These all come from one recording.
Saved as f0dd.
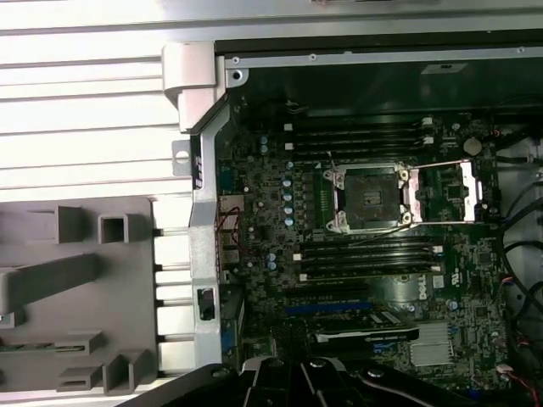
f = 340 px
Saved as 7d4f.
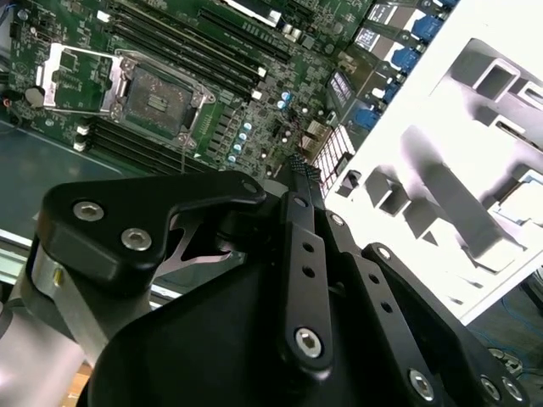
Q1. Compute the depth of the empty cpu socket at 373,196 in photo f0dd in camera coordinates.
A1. Around 0.362 m.

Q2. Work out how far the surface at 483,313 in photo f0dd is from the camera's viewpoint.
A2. 0.361 m.

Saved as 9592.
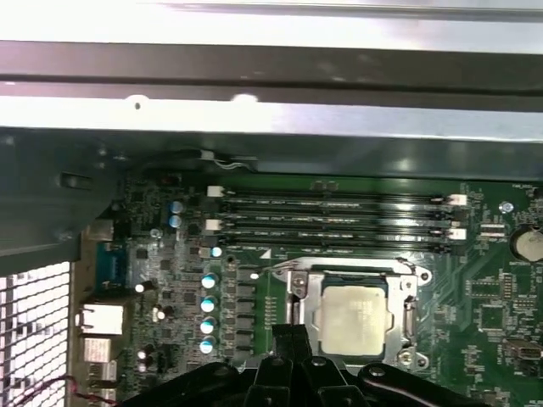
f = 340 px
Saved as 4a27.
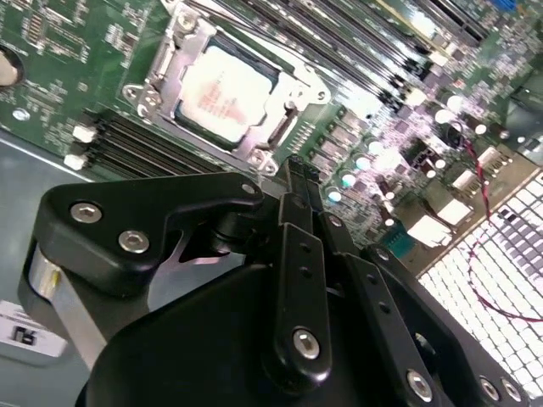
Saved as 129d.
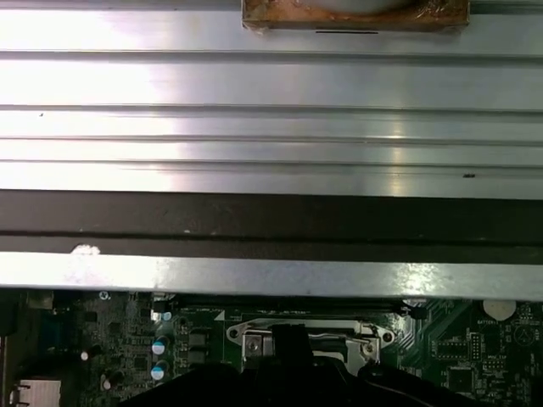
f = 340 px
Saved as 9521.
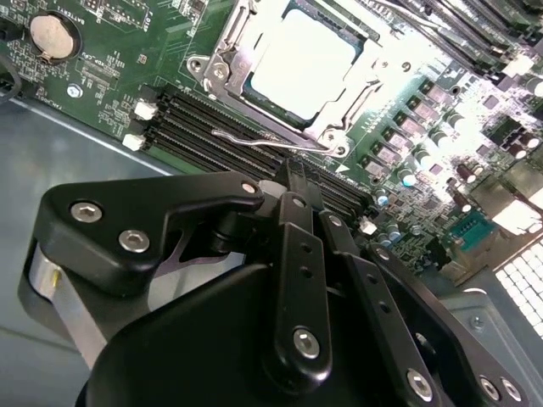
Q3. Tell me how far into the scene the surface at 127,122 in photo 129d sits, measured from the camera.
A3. The surface at 127,122 in photo 129d sits about 0.242 m away.

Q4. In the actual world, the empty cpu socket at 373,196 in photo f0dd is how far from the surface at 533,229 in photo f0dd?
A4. Close to 0.194 m.

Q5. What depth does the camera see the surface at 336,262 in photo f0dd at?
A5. 0.359 m from the camera.

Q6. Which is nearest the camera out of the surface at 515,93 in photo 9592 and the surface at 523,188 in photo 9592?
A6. Pretty sure it's the surface at 515,93 in photo 9592.

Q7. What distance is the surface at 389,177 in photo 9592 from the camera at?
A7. About 0.213 m.

